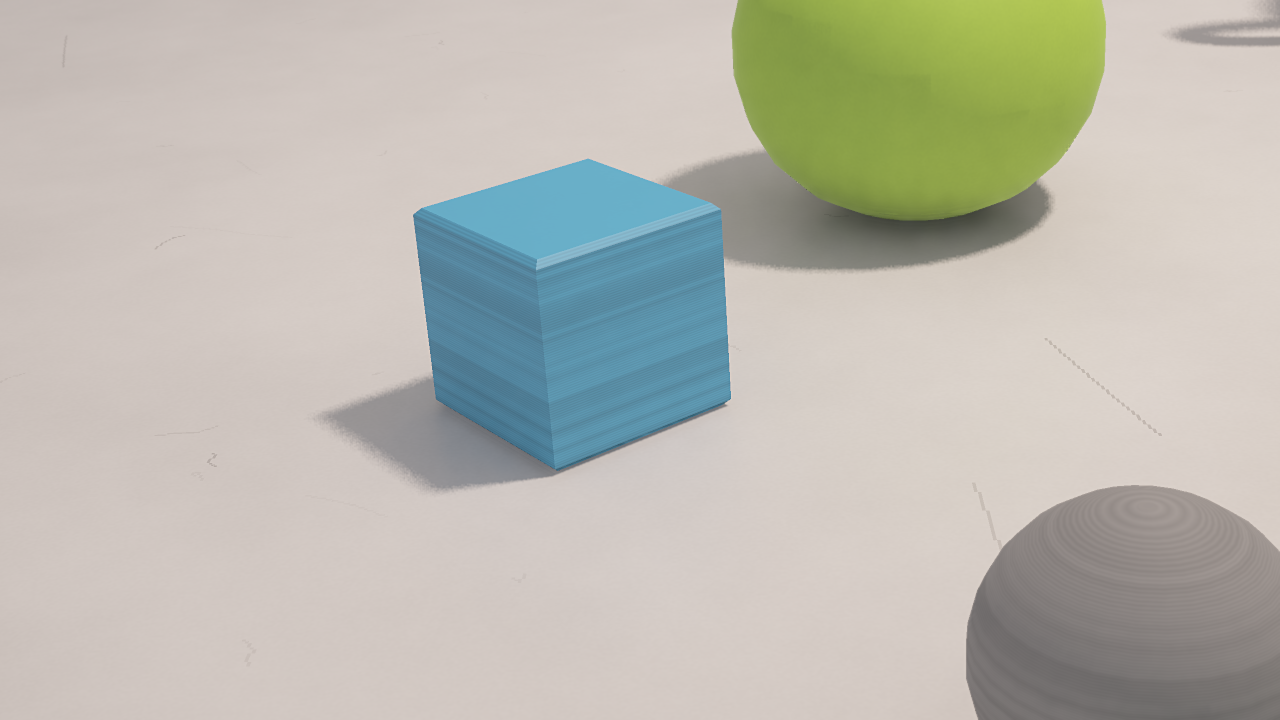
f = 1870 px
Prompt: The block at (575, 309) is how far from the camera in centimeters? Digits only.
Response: 31.9

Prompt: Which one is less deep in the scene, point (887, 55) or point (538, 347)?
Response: point (538, 347)

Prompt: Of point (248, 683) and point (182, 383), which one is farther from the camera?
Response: point (182, 383)

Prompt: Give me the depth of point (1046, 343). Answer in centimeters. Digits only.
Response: 36.4

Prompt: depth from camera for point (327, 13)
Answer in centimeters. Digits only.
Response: 65.9

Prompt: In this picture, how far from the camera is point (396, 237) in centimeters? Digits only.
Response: 44.4

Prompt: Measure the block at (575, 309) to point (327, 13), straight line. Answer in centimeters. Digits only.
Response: 37.1

